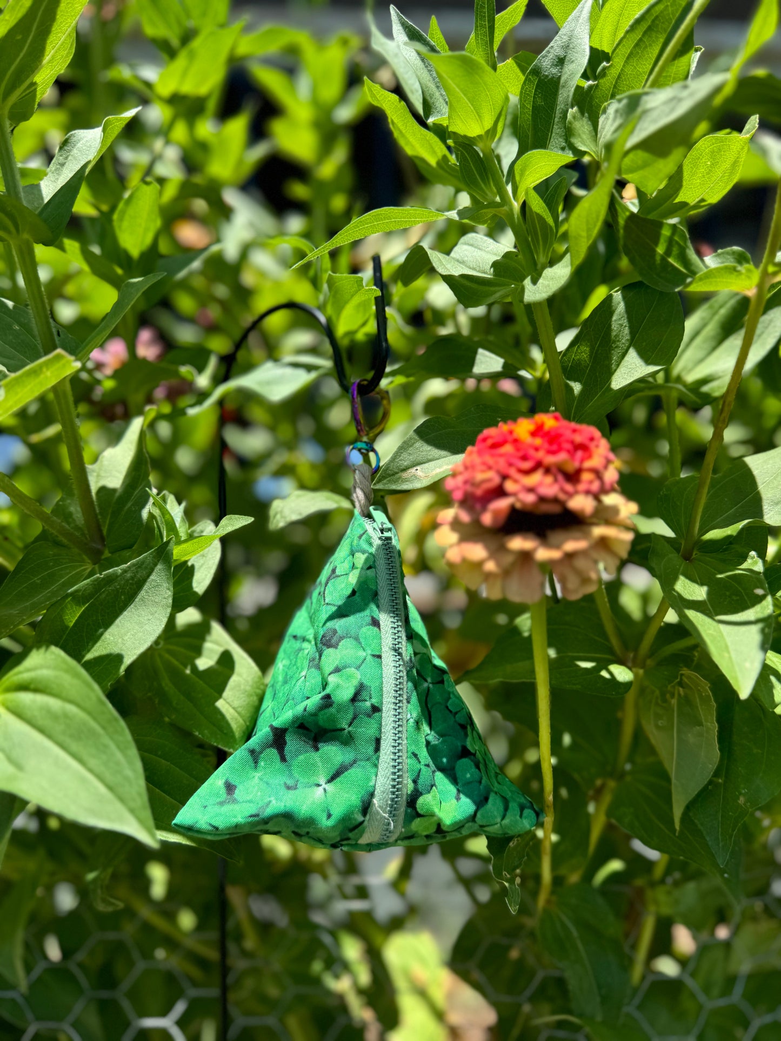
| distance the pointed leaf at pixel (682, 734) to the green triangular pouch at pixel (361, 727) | 5 inches |
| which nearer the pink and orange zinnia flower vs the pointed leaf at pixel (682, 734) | the pink and orange zinnia flower |
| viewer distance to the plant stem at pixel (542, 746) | 19 inches |
